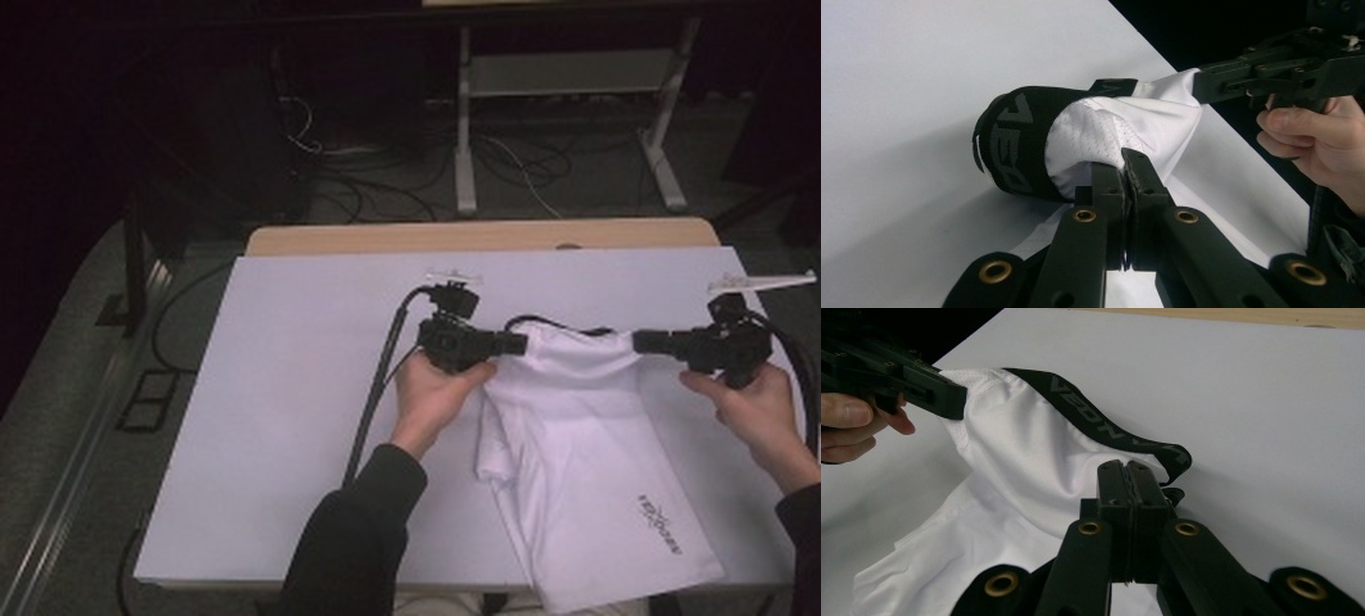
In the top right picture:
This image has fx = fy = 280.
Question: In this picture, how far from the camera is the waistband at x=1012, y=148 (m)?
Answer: 0.12

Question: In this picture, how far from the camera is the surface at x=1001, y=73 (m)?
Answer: 0.24

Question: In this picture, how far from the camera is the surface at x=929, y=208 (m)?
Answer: 0.15

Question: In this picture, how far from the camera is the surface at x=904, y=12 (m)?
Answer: 0.22

